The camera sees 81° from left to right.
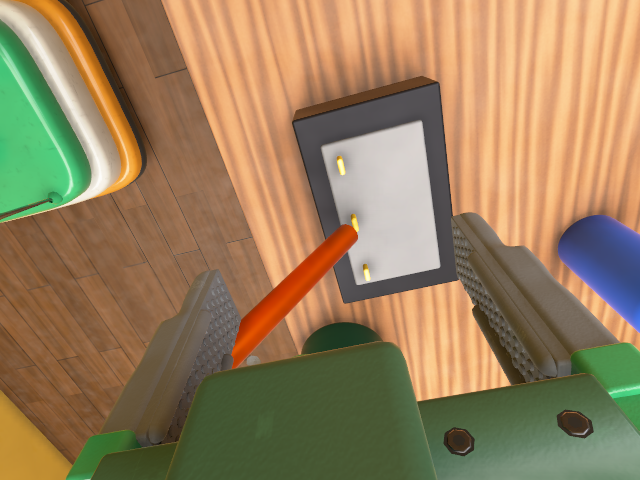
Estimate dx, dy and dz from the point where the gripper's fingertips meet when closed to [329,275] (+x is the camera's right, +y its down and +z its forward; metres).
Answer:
(0.002, 0.022, 0.211)

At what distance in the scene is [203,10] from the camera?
0.264 meters

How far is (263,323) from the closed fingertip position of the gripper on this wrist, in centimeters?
6.2

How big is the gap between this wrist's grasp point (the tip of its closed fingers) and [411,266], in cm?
15.9

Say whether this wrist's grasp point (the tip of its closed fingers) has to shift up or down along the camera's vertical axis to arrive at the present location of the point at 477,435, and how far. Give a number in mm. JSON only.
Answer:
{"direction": "down", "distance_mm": 19}

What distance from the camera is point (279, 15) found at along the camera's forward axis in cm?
26.5

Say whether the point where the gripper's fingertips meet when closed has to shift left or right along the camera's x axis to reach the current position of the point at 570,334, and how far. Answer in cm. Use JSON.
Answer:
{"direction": "right", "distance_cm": 4.8}

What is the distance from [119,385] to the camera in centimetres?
150.1

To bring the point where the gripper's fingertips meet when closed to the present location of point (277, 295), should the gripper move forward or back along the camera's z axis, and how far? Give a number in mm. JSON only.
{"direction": "forward", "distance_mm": 51}

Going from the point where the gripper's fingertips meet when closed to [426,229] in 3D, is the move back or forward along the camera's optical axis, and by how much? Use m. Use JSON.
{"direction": "forward", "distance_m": 0.129}

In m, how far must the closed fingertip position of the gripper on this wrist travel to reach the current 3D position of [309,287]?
0.069

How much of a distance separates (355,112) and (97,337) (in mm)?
1476

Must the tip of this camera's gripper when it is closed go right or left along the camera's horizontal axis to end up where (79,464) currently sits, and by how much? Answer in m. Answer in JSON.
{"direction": "left", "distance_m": 0.062}

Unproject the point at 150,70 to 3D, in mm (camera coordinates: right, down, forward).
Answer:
(-431, -431, 958)

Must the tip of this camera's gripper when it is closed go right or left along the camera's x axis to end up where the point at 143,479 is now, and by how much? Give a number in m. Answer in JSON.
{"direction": "left", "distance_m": 0.040}

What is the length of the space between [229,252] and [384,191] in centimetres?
100.1

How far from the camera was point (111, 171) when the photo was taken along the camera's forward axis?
0.872m

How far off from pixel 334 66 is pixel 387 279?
172 mm

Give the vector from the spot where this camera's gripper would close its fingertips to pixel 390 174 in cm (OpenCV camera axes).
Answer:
(4.2, -5.9, 10.9)

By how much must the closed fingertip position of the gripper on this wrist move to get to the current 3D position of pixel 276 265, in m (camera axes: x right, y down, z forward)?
(-0.049, 0.012, 0.206)
